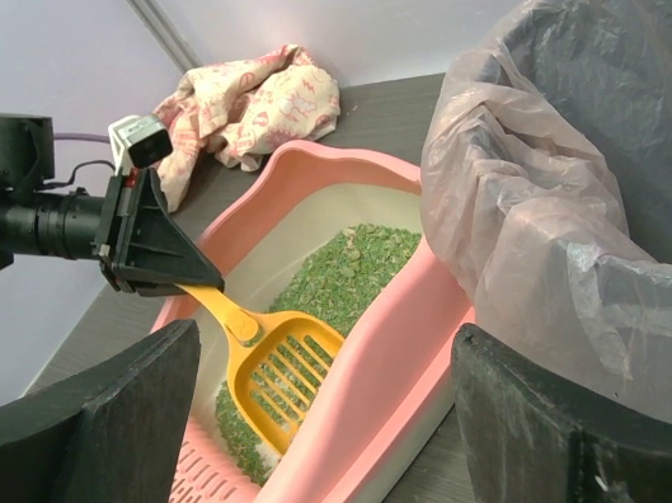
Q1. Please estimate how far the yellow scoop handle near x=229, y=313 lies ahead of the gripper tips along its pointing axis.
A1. 182 millimeters

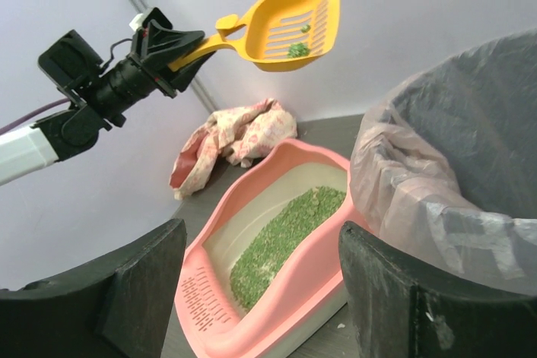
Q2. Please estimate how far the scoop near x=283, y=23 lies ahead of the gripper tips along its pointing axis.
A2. 303 millimeters

